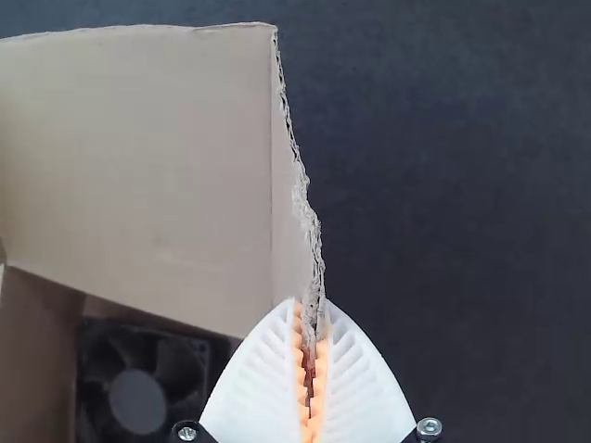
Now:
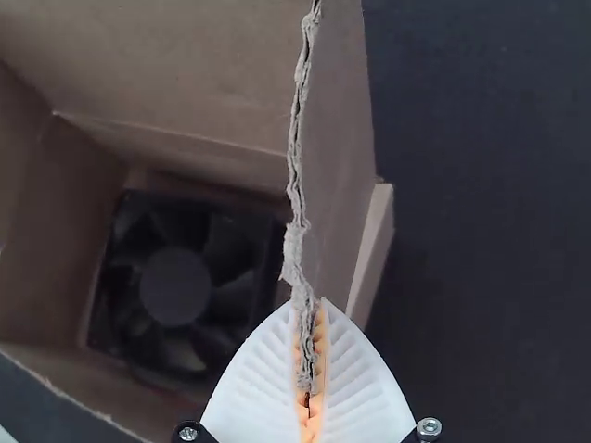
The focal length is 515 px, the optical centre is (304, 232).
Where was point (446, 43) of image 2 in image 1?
[369, 158]
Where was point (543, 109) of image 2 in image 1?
[466, 215]
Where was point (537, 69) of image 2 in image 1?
[460, 173]
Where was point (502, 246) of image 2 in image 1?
[427, 350]
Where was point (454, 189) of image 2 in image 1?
[378, 302]
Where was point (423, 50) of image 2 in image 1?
[347, 168]
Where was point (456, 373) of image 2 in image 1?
out of view
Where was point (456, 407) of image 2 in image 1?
out of view
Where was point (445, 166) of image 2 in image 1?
[369, 281]
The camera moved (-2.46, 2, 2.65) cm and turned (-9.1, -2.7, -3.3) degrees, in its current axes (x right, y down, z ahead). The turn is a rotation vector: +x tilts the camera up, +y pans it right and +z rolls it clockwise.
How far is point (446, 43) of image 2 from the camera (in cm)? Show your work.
Same point in image 1: (369, 158)
Lens distortion: too large to triangulate
Depth ≈ 26.5 cm
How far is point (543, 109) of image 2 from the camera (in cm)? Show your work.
Same point in image 1: (466, 215)
Lens distortion: too large to triangulate
Depth ≈ 25.0 cm
